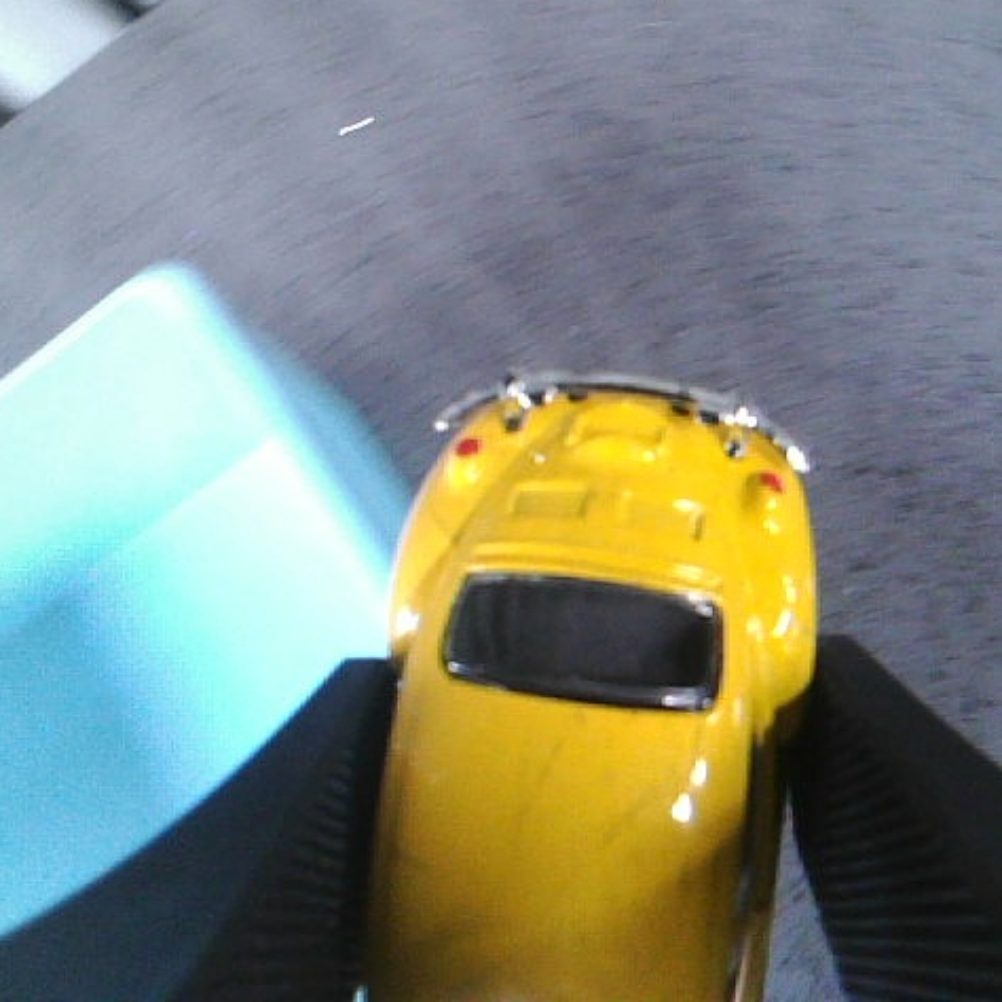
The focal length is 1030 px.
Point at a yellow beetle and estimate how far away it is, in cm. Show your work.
Position in the image: (605, 590)
Edge pixels: (401, 682), (795, 709)
Apparent size = √((795 − 401)² + (709 − 682)²) = 395 px
True size ≈ 4.0 cm
Distance = focal length × true size ÷ apparent size = 1030 × 4.0 ÷ 395 = 10.4 cm
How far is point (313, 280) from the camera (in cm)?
40.6
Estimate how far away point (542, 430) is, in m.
0.111
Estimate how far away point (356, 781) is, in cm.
9.5
